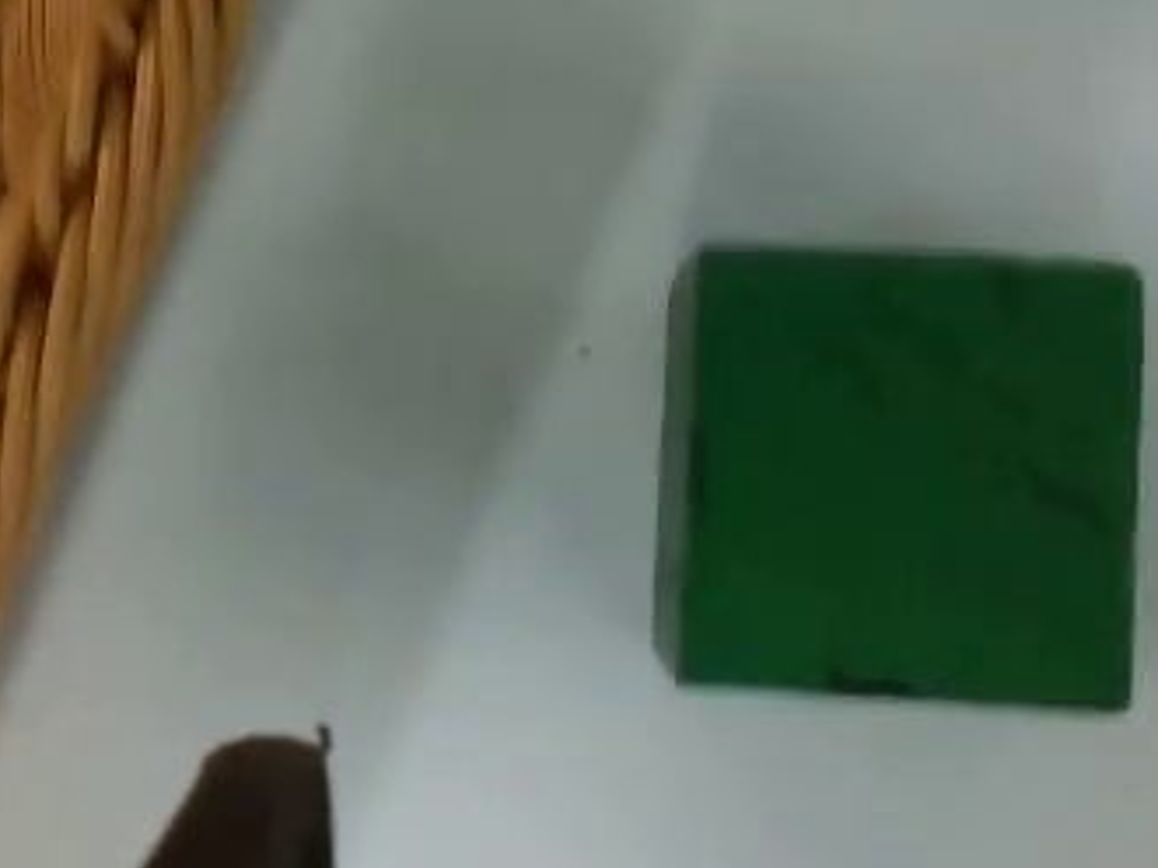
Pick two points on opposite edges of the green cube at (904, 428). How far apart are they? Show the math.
Physical size: about 4.9 cm
Edges: (889, 696), (914, 252)
Size in pixels = sqrt((914 - 889)^2 + (696 - 252)^2) = 445 px
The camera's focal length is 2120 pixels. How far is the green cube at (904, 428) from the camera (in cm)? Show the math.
Depth = focal length * physical size / size in pixels = 2120 * 4.9 / 445 = 23.3 cm
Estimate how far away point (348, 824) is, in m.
0.279
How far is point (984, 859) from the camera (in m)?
0.276
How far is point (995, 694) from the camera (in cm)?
23.2
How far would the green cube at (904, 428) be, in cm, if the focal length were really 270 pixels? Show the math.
Depth = focal length * physical size / size in pixels = 270 * 4.9 / 445 = 3.0 cm
